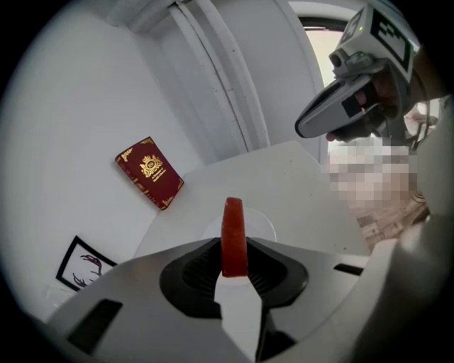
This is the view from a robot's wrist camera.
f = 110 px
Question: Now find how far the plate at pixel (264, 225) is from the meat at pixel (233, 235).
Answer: 12.7 cm

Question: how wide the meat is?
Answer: 2.0 cm

